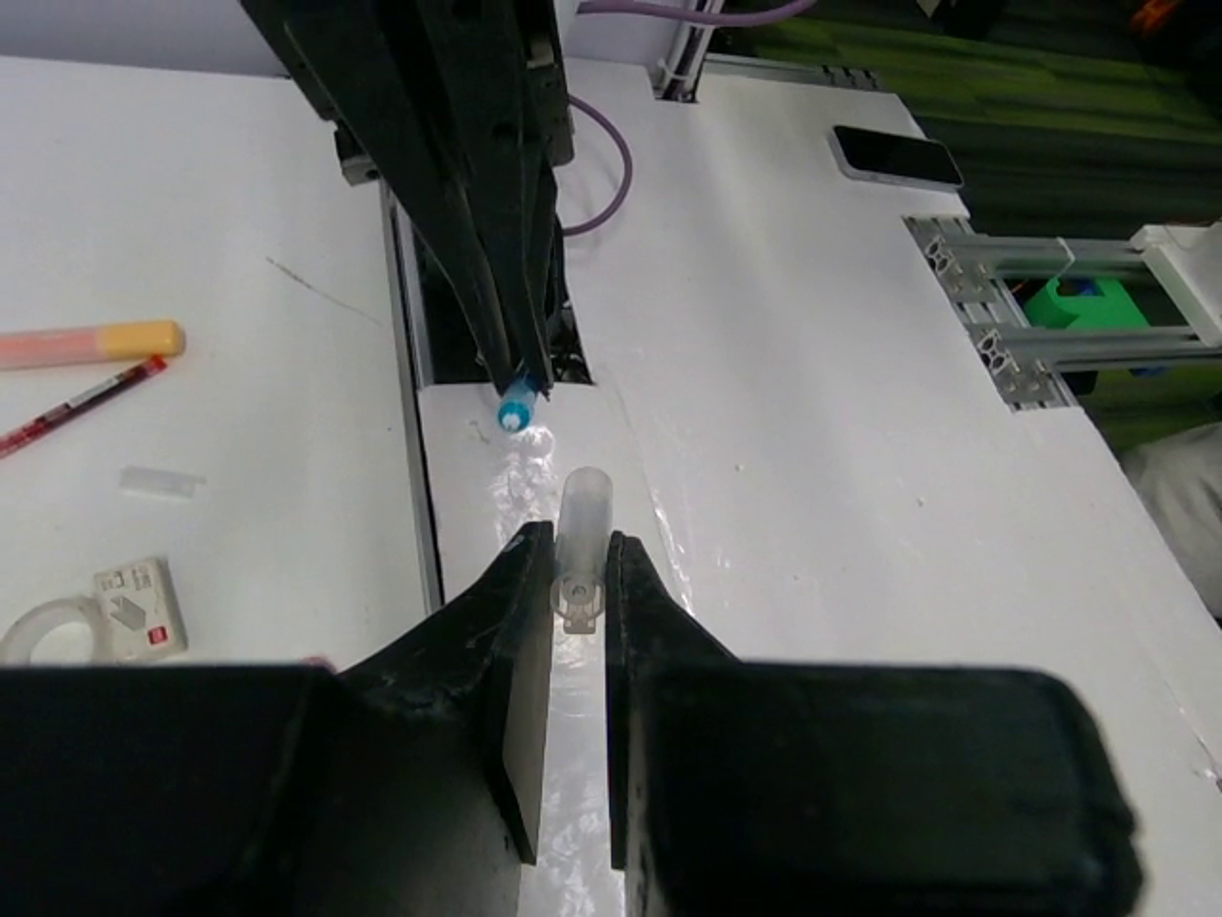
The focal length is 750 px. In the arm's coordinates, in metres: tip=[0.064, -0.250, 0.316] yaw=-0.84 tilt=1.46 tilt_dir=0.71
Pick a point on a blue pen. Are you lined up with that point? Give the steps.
Blue pen: pixel (514, 405)
Where the gripper would land if lowered straight down: (580, 549)
Error right in the image ≈ -0.013 m
Error up in the image ≈ 0.068 m
Image right, in the arm's axes = (cos(yaw), sin(yaw)) = (cos(-0.84), sin(-0.84)) = (0.667, -0.745)
Image up, in the arm's axes = (-sin(yaw), cos(yaw)) = (0.745, 0.667)
Move = error right × image right + error up × image up = -0.013 × (0.667, -0.745) + 0.068 × (0.745, 0.667) = (0.042, 0.055) m
Goal = tip + move = (0.064, -0.250) + (0.042, 0.055) = (0.106, -0.195) m
Length of the move = √(0.042² + 0.055²) = 0.069 m
Lined up (within 0.02 m)? 0.069 ≥ 0.02, so no
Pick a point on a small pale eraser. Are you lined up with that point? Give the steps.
Small pale eraser: pixel (165, 482)
Where the gripper would land if lowered straight down: (580, 549)
Error right in the image ≈ -0.203 m
Error up in the image ≈ 0.165 m
Image right, in the arm's axes = (cos(yaw), sin(yaw)) = (cos(-0.84), sin(-0.84)) = (0.667, -0.745)
Image up, in the arm's axes = (-sin(yaw), cos(yaw)) = (0.745, 0.667)
Move = error right × image right + error up × image up = -0.203 × (0.667, -0.745) + 0.165 × (0.745, 0.667) = (-0.012, 0.261) m
Goal = tip + move = (0.064, -0.250) + (-0.012, 0.261) = (0.052, 0.011) m
Length of the move = √((-0.012)² + 0.261²) = 0.261 m
Lined up (within 0.02 m)? 0.261 ≥ 0.02, so no
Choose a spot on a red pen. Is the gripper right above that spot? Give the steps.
Red pen: pixel (75, 405)
Where the gripper would land if lowered straight down: (580, 549)
Error right in the image ≈ -0.262 m
Error up in the image ≈ 0.203 m
Image right, in the arm's axes = (cos(yaw), sin(yaw)) = (cos(-0.84), sin(-0.84)) = (0.667, -0.745)
Image up, in the arm's axes = (-sin(yaw), cos(yaw)) = (0.745, 0.667)
Move = error right × image right + error up × image up = -0.262 × (0.667, -0.745) + 0.203 × (0.745, 0.667) = (-0.024, 0.331) m
Goal = tip + move = (0.064, -0.250) + (-0.024, 0.331) = (0.040, 0.081) m
Length of the move = √((-0.024)² + 0.331²) = 0.332 m
Lined up (within 0.02 m)? 0.332 ≥ 0.02, so no
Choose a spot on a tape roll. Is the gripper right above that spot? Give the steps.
Tape roll: pixel (41, 625)
Where the gripper would land if lowered straight down: (580, 549)
Error right in the image ≈ -0.230 m
Error up in the image ≈ 0.067 m, ignoring height (the point only appears below the landing spot because of the viewpoint)
Image right, in the arm's axes = (cos(yaw), sin(yaw)) = (cos(-0.84), sin(-0.84)) = (0.667, -0.745)
Image up, in the arm's axes = (-sin(yaw), cos(yaw)) = (0.745, 0.667)
Move = error right × image right + error up × image up = -0.230 × (0.667, -0.745) + 0.067 × (0.745, 0.667) = (-0.103, 0.216) m
Goal = tip + move = (0.064, -0.250) + (-0.103, 0.216) = (-0.039, -0.034) m
Length of the move = √((-0.103)² + 0.216²) = 0.239 m
Lined up (within 0.02 m)? 0.239 ≥ 0.02, so no
